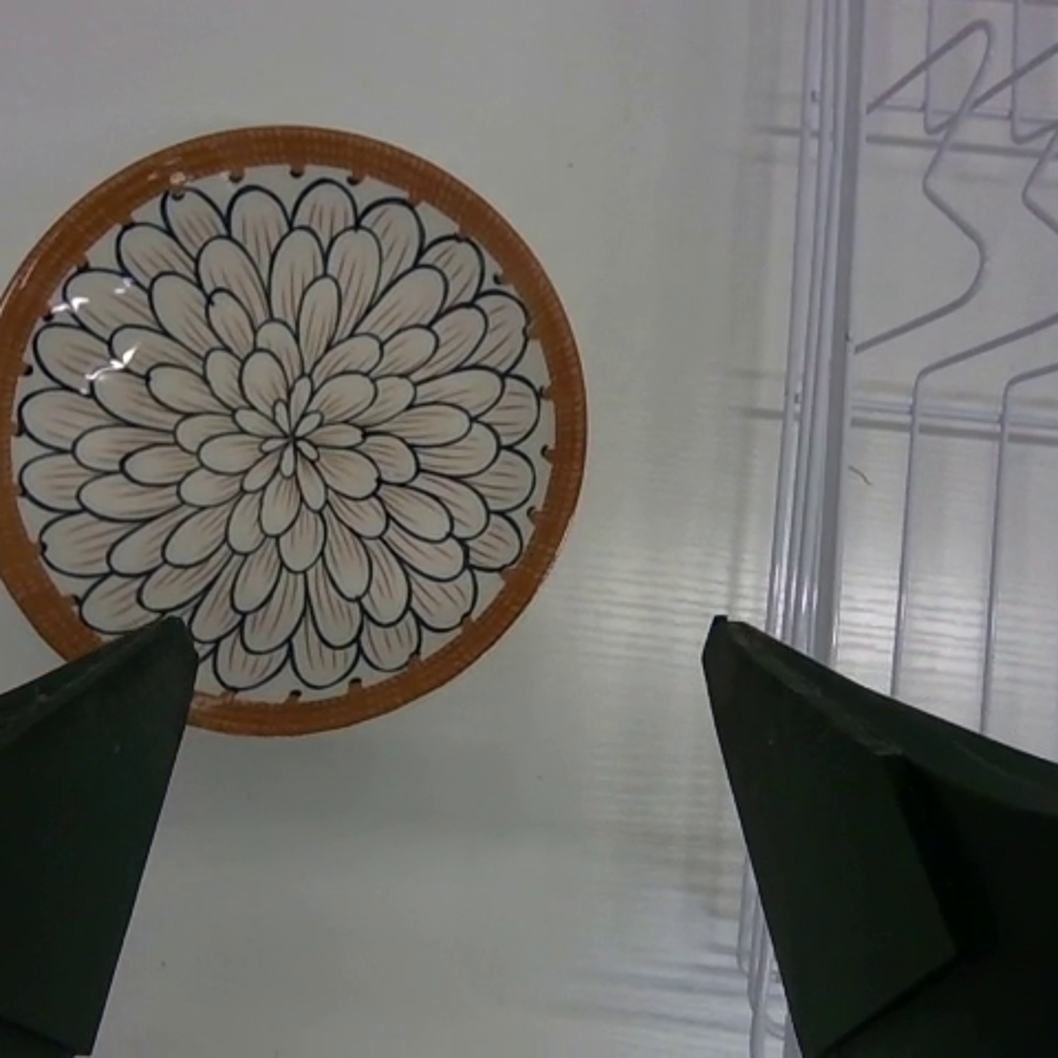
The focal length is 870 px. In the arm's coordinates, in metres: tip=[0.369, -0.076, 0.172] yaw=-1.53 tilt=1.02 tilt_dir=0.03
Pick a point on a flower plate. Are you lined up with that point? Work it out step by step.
Flower plate: at (278, 430)
Going straight down, the gripper lands at: (459, 647)
Offset right in the image ≈ -0.064 m
Offset up in the image ≈ 0.079 m
Image right, in the arm's axes = (cos(yaw), sin(yaw)) = (cos(-1.53), sin(-1.53)) = (0.041, -0.999)
Image up, in the arm's axes = (-sin(yaw), cos(yaw)) = (0.999, 0.041)
Move = offset right · image right + offset up · image up = -0.064 · (0.041, -0.999) + 0.079 · (0.999, 0.041) = (0.076, 0.067) m
Goal = tip + move = (0.369, -0.076) + (0.076, 0.067) = (0.445, -0.009) m
Distance to move = √(0.076² + 0.067²) = 0.101 m
Lined up (within 0.02 m)? 0.101 ≥ 0.02, so no
